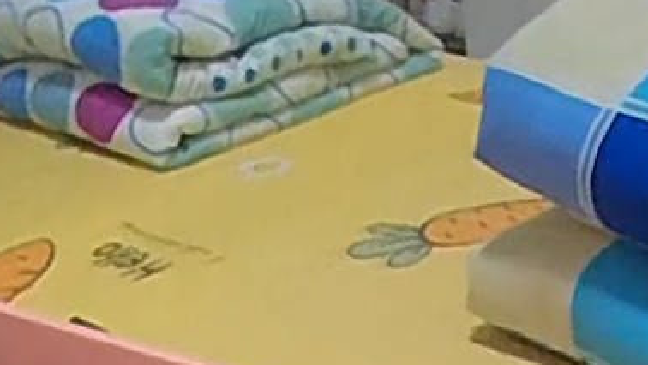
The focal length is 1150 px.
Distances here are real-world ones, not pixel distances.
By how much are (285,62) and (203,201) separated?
0.215m

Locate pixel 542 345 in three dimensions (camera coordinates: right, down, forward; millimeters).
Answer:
(143, 106, 743)

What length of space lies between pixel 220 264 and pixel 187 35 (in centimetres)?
38.3

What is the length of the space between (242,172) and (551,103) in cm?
55.3

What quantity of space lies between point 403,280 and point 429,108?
51.5 centimetres

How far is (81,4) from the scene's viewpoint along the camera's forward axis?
4.393 ft

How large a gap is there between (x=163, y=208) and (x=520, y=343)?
0.553 metres

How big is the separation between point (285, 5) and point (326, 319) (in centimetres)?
45.8

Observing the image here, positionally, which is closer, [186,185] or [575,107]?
[575,107]

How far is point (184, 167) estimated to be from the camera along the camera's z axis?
1.232 m

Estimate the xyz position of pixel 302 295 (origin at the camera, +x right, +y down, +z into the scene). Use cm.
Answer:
(-1.8, 9.5, 96.3)

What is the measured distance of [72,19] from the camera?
4.428ft

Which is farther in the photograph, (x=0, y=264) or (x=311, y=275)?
(x=0, y=264)

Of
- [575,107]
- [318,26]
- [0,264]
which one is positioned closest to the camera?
[575,107]

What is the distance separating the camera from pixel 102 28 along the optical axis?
1265mm

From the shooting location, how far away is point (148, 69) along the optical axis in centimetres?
123.9

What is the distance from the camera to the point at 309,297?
0.964 m

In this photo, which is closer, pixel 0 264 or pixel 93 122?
pixel 0 264

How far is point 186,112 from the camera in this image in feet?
4.072

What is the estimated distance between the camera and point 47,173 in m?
1.292

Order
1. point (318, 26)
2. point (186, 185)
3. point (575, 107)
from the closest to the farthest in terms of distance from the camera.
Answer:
point (575, 107)
point (186, 185)
point (318, 26)

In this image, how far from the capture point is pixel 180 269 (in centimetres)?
97.3

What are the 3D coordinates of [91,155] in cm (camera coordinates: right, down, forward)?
(-25.6, -3.0, 128.6)
